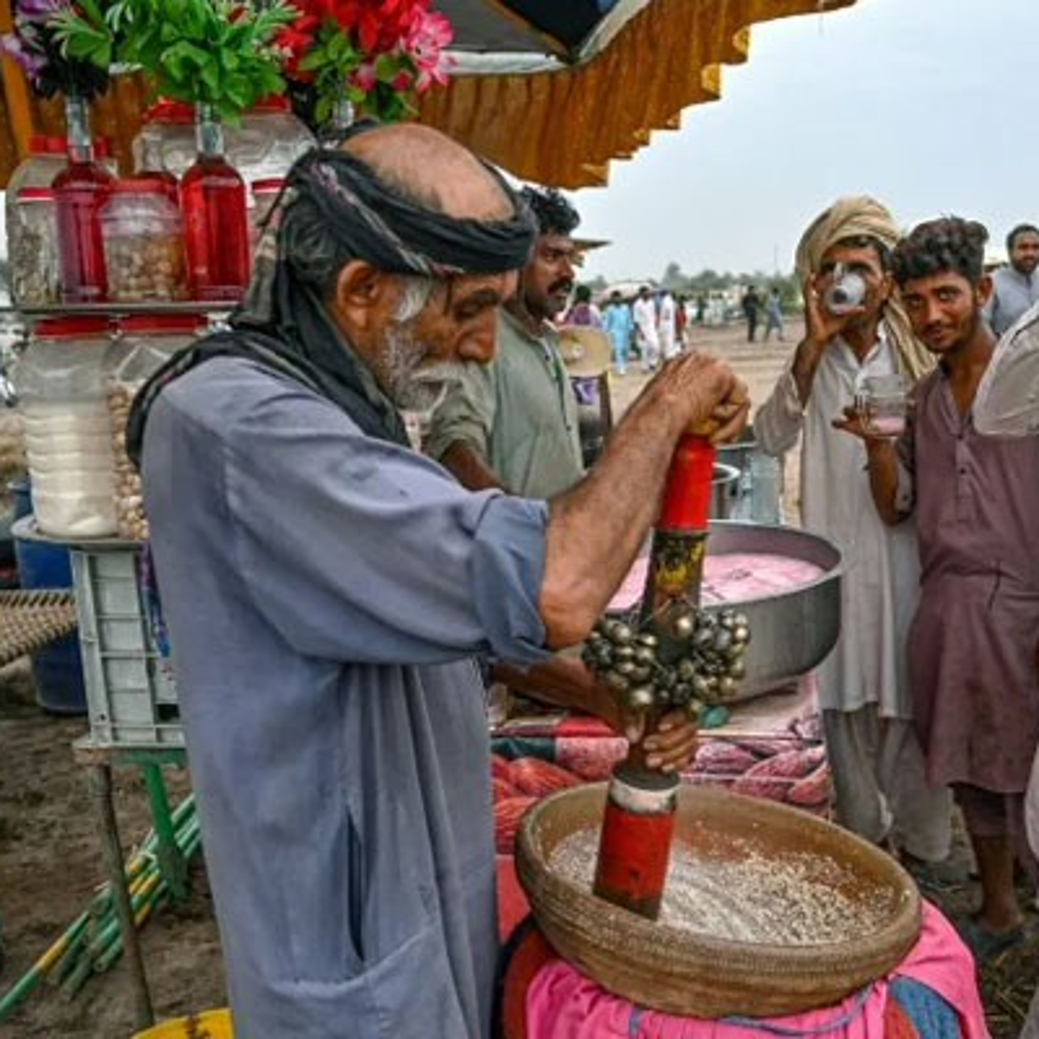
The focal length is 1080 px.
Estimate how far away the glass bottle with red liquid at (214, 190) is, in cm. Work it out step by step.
Edges: (204, 103), (224, 301)
Physical span: about 39.6 cm
Span in pixels = sqrt((224 - 204)^2 + (301 - 103)^2) = 199 px
Depth = focal length * physical span / span in pixels = 1080 * 39.6 / 199 = 214.9 cm
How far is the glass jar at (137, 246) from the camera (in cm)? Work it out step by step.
Edges: (137, 176), (147, 303)
Physical span: about 25.1 cm
Span in pixels = sqrt((147 - 137)^2 + (303 - 176)^2) = 127 px
Depth = focal length * physical span / span in pixels = 1080 * 25.1 / 127 = 213.4 cm
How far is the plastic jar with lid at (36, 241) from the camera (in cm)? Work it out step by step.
Edges: (30, 186), (36, 308)
Physical span: about 24.3 cm
Span in pixels = sqrt((36 - 30)^2 + (308 - 186)^2) = 122 px
Depth = focal length * physical span / span in pixels = 1080 * 24.3 / 122 = 215.1 cm
